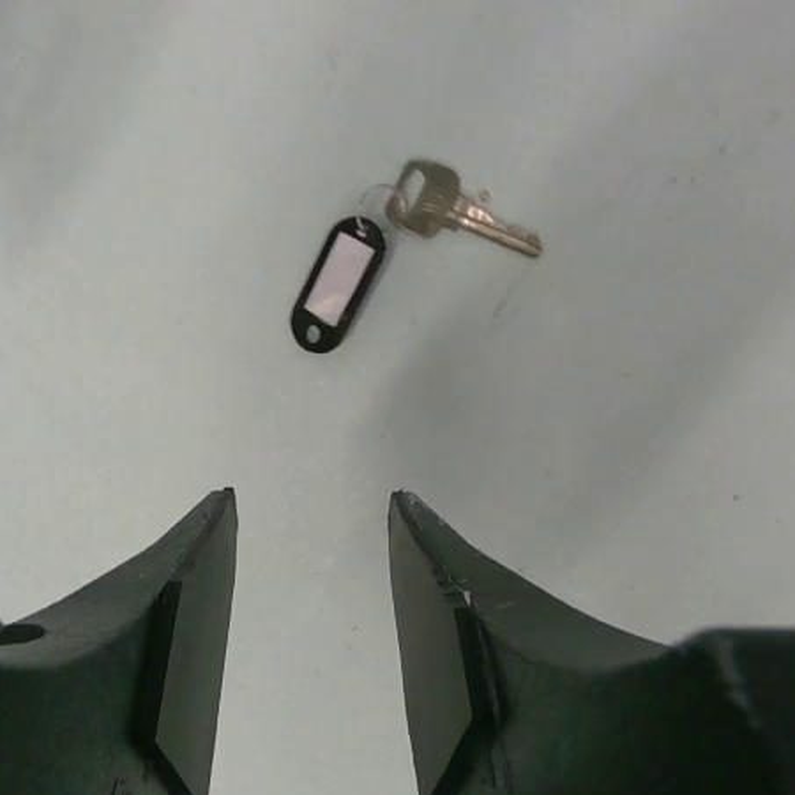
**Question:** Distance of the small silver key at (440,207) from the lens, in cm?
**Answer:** Approx. 22.7 centimeters.

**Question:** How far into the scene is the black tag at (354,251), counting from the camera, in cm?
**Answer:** Approx. 23.5 centimeters.

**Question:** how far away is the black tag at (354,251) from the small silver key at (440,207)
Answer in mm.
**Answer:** Approx. 32 millimeters.

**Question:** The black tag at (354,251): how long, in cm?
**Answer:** Approx. 4.8 centimeters.

